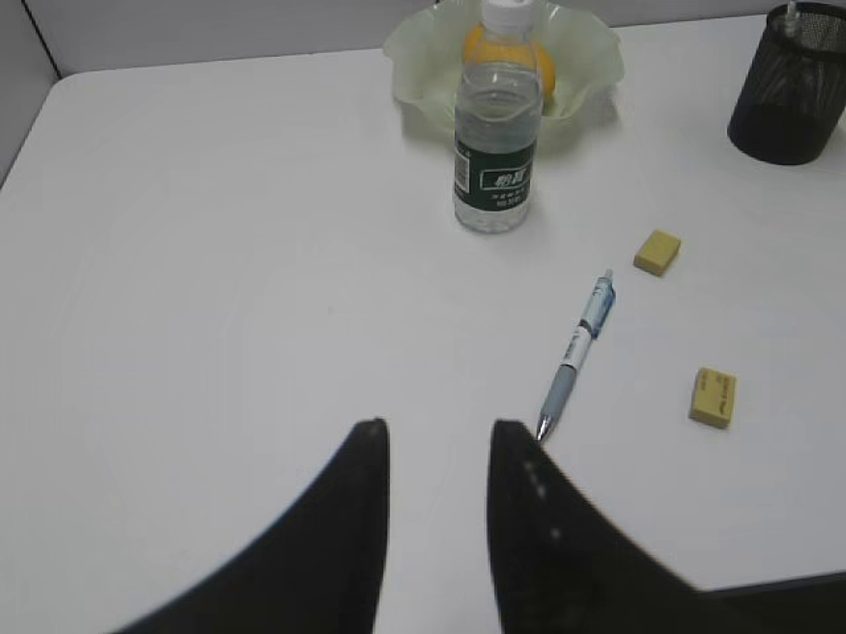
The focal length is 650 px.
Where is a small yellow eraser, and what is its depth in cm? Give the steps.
Pixel: (711, 406)
Endpoints: (708, 423), (719, 372)
Apparent size = sqrt((719 - 708)**2 + (423 - 372)**2) = 52 px
Actual size ~ 3.3 cm
Distance = focal length * actual size / apparent size = 650 * 3.3 / 52 = 41.2 cm
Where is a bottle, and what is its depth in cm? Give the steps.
Pixel: (500, 95)
Endpoints: (455, 115), (539, 116)
Apparent size = sqrt((539 - 455)**2 + (116 - 115)**2) = 84 px
Actual size ~ 5.7 cm
Distance = focal length * actual size / apparent size = 650 * 5.7 / 84 = 44.1 cm
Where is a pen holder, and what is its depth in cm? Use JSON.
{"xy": [791, 102], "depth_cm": 51.4}
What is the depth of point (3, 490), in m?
0.374
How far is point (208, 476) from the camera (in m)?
0.376
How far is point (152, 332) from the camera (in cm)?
44.8
